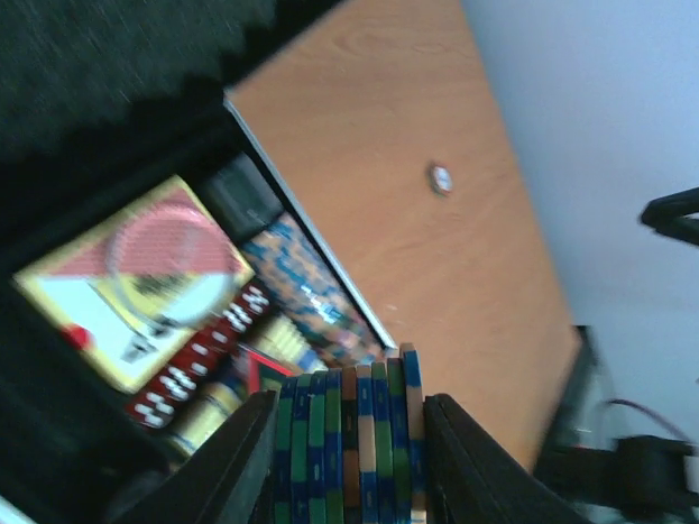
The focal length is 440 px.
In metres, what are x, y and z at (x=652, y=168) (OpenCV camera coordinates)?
(0.447, -0.137, 0.645)

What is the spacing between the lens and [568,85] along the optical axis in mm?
669

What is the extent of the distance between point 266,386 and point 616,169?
0.67m

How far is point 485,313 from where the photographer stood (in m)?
0.51

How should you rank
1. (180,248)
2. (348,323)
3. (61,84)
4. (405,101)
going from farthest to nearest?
1. (405,101)
2. (348,323)
3. (180,248)
4. (61,84)

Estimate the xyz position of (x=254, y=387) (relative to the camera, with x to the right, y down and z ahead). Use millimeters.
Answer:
(-48, 64, 222)

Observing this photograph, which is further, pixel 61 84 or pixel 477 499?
pixel 61 84

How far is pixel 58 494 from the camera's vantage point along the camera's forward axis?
17.6 cm

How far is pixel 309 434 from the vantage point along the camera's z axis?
0.286 feet

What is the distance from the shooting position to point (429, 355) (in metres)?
0.41

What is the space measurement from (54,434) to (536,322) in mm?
578

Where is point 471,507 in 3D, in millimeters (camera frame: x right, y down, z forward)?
(17, 34, 60)

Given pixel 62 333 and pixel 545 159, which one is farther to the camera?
pixel 545 159

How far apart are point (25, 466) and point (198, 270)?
0.11m

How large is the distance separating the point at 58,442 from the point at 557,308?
67.0 cm

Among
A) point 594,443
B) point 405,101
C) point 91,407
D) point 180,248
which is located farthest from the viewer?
point 594,443

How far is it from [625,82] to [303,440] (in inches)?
28.96

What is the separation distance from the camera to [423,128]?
19.32 inches

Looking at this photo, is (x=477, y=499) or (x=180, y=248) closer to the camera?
(x=477, y=499)

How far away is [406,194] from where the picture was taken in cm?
43.9

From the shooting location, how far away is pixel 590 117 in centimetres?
66.6

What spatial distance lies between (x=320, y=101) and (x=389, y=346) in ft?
0.69

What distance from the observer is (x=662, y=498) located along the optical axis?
0.44 metres
